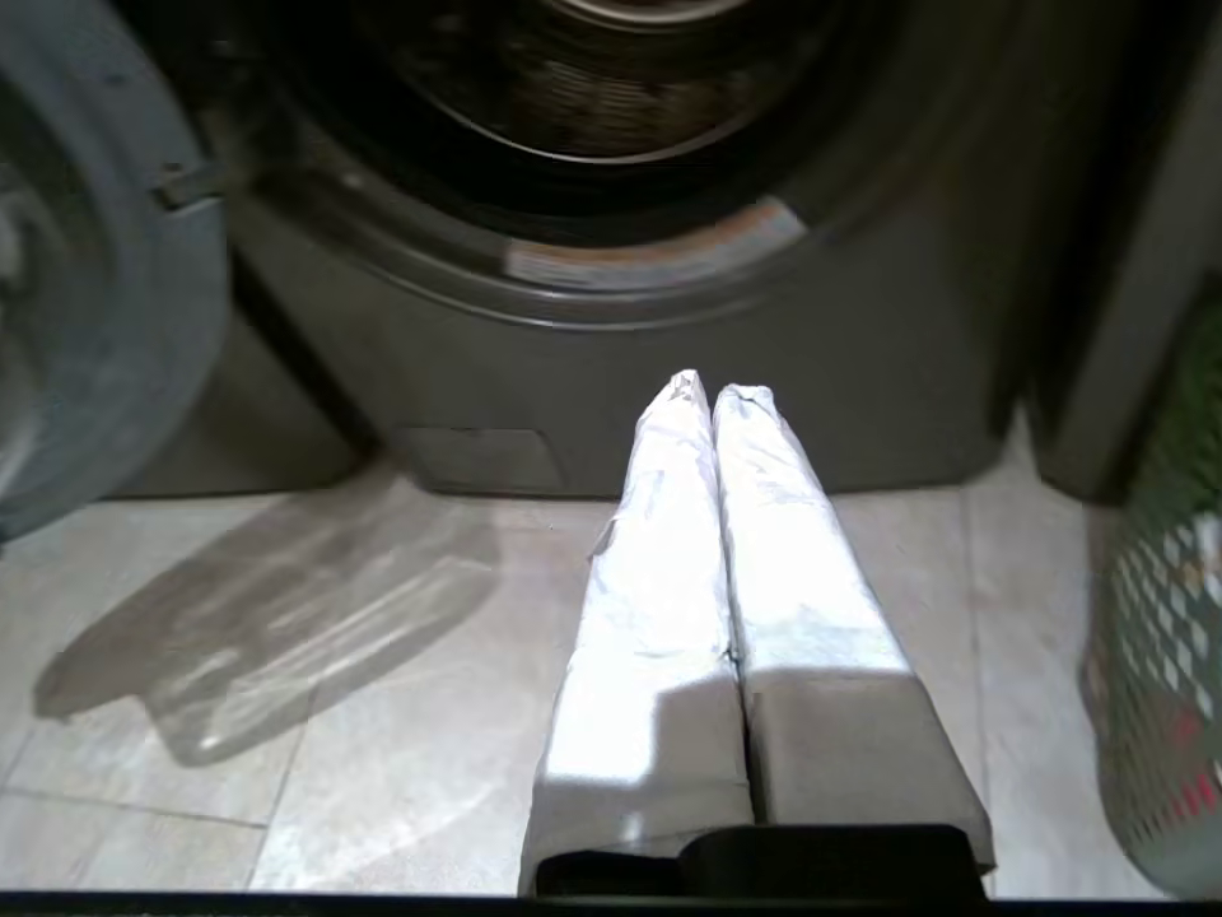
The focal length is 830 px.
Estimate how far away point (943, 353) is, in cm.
69.7
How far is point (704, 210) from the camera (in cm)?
63.1
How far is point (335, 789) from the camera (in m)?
0.822
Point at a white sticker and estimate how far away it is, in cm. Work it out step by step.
Position in the image: (681, 259)
Edges: (513, 277), (805, 227)
Span in the image = √((805 - 513)² + (277 - 227)²) = 296 px
True span ≈ 24.2 cm
Depth = focal length · true span / span in the image = 830 · 24.2 / 296 = 67.9 cm
